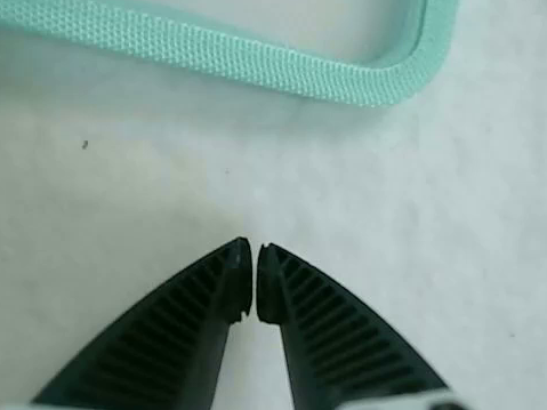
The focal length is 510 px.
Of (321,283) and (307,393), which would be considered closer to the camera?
(307,393)

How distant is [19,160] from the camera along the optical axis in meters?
0.154

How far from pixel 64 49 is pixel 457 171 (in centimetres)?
13.1

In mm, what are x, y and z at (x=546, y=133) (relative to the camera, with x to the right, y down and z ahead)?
(95, -25, 176)

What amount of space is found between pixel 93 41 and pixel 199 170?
0.154 ft

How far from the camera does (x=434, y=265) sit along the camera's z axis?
0.171 metres

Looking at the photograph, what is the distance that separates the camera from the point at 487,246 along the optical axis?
0.569 ft

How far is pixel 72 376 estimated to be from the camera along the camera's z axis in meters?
0.092

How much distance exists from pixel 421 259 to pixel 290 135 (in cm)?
6.0

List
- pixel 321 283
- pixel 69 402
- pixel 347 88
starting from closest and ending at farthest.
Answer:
pixel 69 402
pixel 321 283
pixel 347 88

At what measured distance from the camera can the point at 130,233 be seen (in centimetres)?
15.6

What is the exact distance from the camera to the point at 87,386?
9.0 centimetres

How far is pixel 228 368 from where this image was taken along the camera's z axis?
0.161 meters

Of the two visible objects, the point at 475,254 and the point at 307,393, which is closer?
the point at 307,393

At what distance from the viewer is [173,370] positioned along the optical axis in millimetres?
94

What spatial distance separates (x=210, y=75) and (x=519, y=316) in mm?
131

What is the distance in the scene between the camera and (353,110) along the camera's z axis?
6.54 inches

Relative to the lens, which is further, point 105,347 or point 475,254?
point 475,254

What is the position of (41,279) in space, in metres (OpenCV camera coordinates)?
(-0.067, 0.022, 0.153)

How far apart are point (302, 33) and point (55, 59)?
7.5cm

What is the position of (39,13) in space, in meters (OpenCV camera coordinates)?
(-0.065, -0.053, 0.145)

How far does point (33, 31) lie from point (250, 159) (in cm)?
7.1

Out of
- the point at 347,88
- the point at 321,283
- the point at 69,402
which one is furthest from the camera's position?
the point at 347,88
